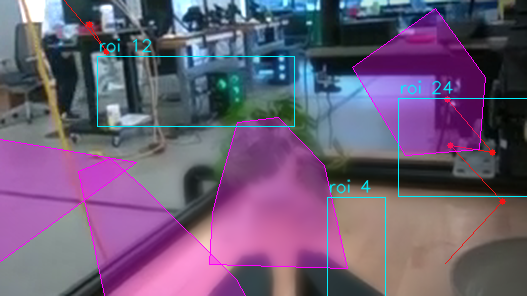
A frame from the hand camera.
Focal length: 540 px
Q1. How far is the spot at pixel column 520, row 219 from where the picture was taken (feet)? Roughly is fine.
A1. 2

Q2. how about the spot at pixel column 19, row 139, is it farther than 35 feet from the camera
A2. no

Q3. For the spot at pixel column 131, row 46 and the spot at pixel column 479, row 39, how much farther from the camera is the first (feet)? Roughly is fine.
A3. 12

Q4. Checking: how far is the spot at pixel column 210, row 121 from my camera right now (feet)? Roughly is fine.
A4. 15

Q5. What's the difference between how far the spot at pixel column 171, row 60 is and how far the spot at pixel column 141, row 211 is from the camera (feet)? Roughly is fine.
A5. 6

